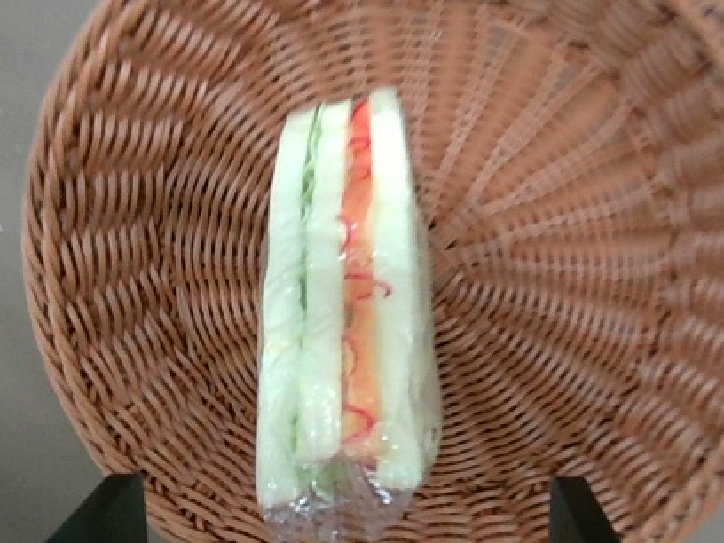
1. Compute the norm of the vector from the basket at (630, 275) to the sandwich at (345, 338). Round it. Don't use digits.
fourteen centimetres
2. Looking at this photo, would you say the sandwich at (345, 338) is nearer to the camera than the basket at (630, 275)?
yes
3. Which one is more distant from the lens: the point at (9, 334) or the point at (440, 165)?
the point at (9, 334)
